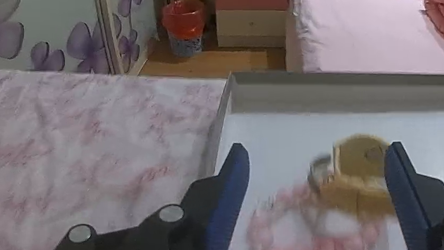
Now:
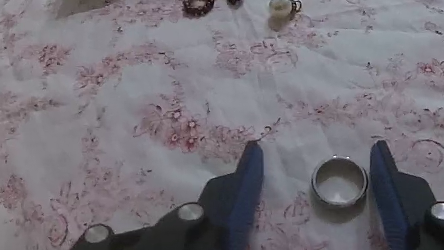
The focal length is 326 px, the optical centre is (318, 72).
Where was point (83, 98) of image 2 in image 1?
out of view
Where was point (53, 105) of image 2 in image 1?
out of view
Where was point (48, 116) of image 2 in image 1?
out of view
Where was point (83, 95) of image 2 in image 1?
out of view
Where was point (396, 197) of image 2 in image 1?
on the gripper
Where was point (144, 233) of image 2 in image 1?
on the gripper
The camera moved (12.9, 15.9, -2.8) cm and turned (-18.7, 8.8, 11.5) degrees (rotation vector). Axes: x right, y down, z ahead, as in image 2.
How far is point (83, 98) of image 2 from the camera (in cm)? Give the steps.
In image 1: out of view, so can't triangulate
Estimated depth ≈ 14.5 cm
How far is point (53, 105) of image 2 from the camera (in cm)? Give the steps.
In image 1: out of view, so can't triangulate
Estimated depth ≈ 14.0 cm
